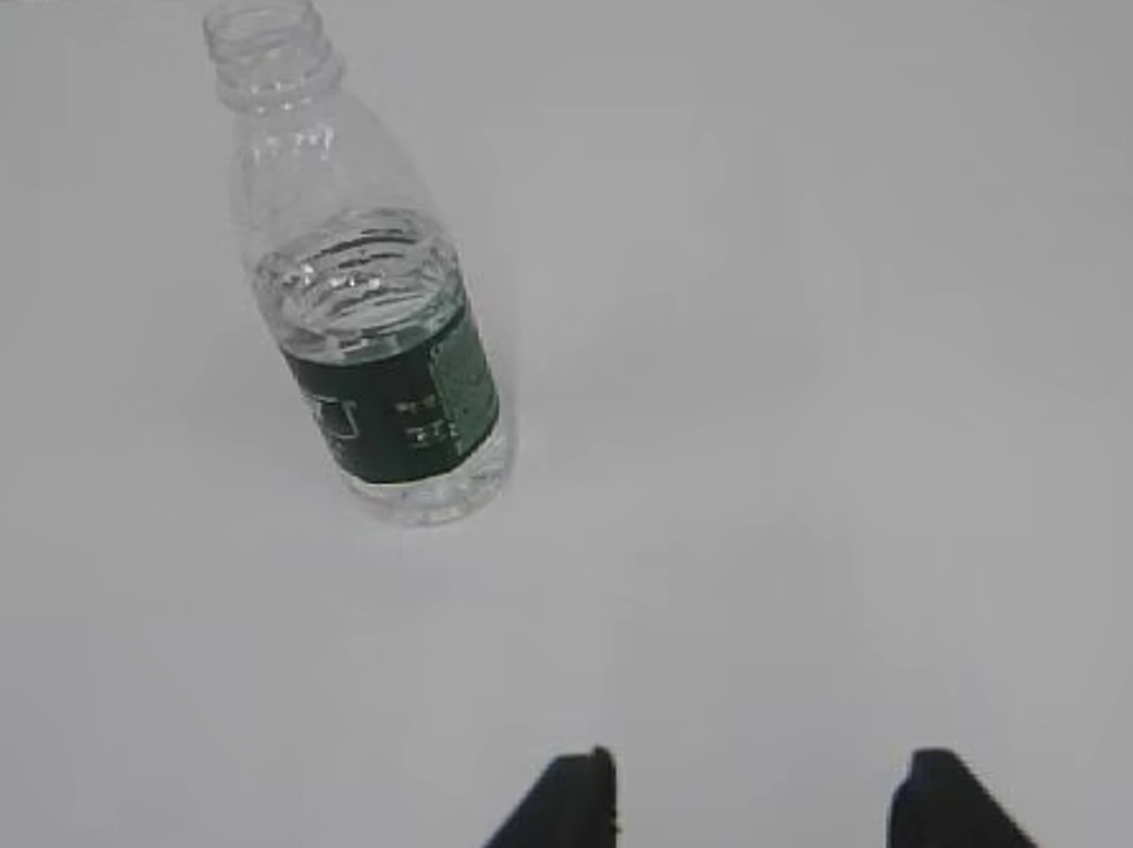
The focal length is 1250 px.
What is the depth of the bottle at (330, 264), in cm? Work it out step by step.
Real size: about 5.6 cm
Edges: (259, 299), (433, 214)
Size in the image = sqrt((433 - 259)^2 + (299 - 214)^2) = 194 px
Depth = focal length * real size / size in the image = 1250 * 5.6 / 194 = 36.1 cm
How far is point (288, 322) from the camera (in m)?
0.368
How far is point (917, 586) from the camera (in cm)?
41.2
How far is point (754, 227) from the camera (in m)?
0.530
